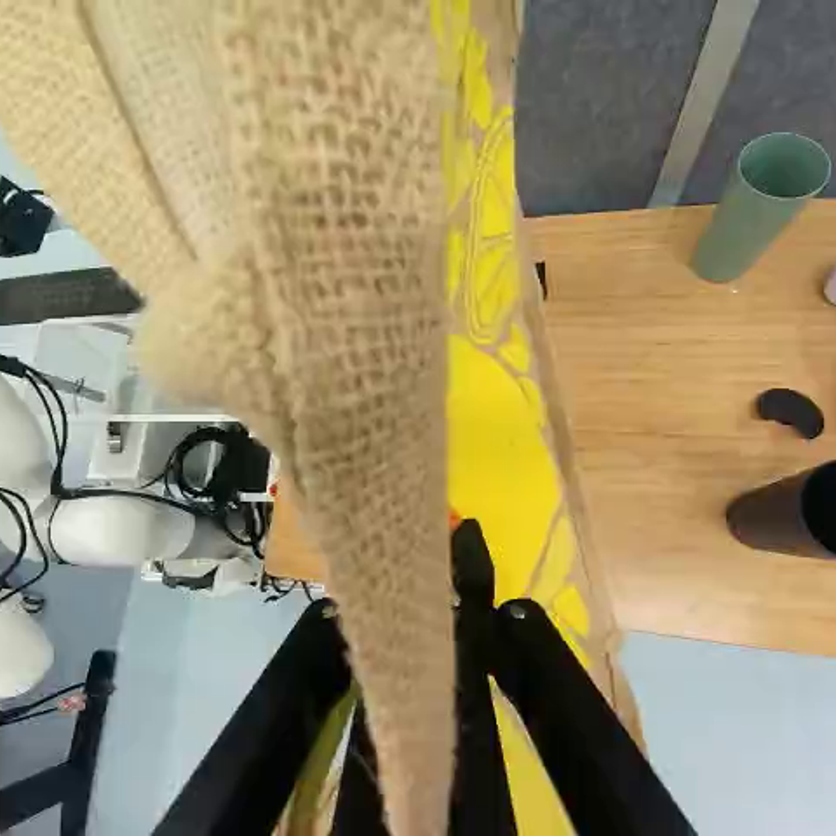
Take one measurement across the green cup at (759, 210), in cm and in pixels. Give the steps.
Physical size ≈ 8.1 cm
Endpoints: (728, 182), (781, 230)
Size in pixels = sqrt((781 - 728)^2 + (230 - 182)^2) = 72 px
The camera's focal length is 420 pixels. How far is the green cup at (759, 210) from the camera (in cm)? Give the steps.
Depth = focal length * physical size / size in pixels = 420 * 8.1 / 72 = 47.2 cm
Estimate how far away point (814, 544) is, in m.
0.35
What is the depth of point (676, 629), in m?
0.49
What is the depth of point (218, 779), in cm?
8.3
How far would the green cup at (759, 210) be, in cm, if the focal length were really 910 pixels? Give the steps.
Depth = focal length * physical size / size in pixels = 910 * 8.1 / 72 = 102.4 cm
